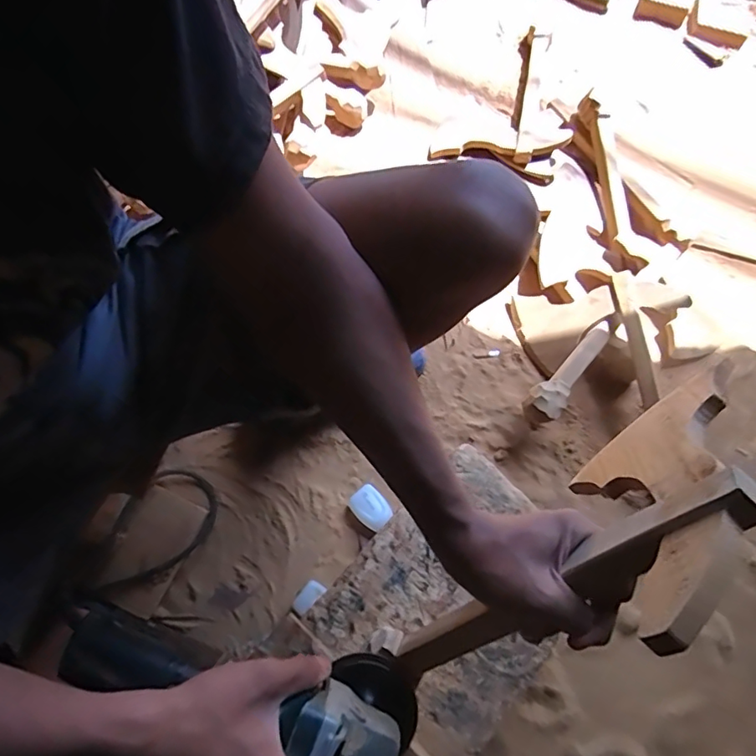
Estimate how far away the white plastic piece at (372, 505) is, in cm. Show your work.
Edge pixels: (355, 492), (385, 524)
Real span ≈ 6.2 cm
Span in the image = √((385 − 355)² + (524 − 492)²) = 44 px
Focal length ≈ 510 px
Distance = focal length × real span ÷ span in the image = 510 × 6.2 ÷ 44 = 71.9 cm
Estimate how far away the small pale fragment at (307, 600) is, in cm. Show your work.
Edge pixels: (320, 583), (294, 612)
Real span ≈ 5.2 cm
Span in the image = √((320 − 294)² + (612 − 583)²) = 39 px
Distance = focal length × real span ÷ span in the image = 510 × 5.2 ÷ 39 = 68.0 cm
